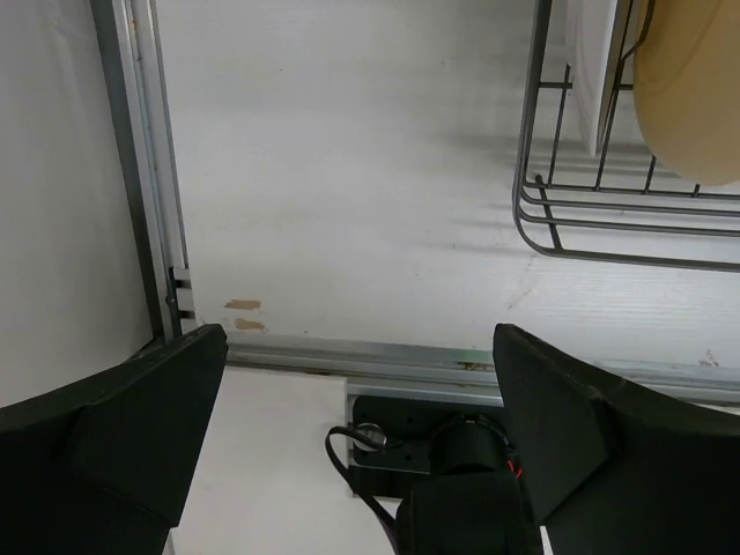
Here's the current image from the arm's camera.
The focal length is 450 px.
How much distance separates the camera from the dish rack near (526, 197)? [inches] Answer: Close to 11.7 in.
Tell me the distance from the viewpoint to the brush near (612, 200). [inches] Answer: No brush in view, so I can't say.
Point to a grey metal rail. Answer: (145, 174)
